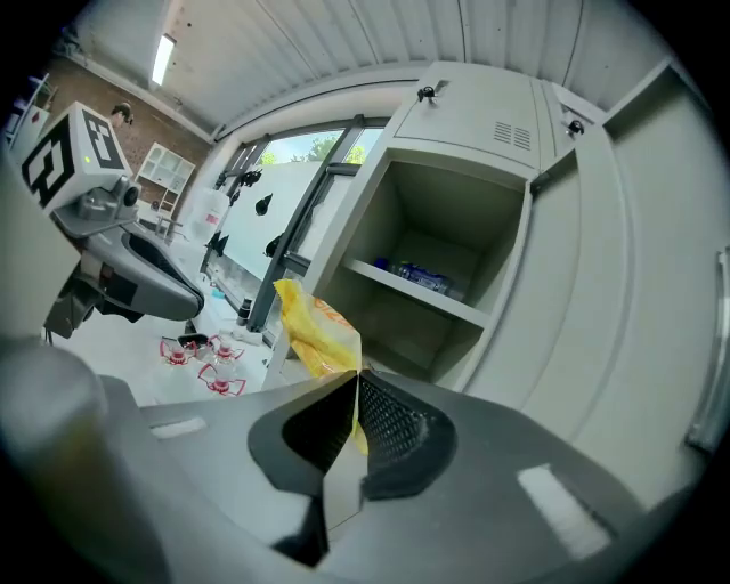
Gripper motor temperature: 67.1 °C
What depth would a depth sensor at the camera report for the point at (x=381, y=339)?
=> About 615 millimeters.
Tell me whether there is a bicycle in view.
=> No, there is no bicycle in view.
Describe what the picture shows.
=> A gripper holds a yellow packet in front of an open metal cabinet, with another robot arm, large windows and clear bottles with red handles to the left.
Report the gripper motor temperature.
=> The gripper motor temperature is 67.1 °C.
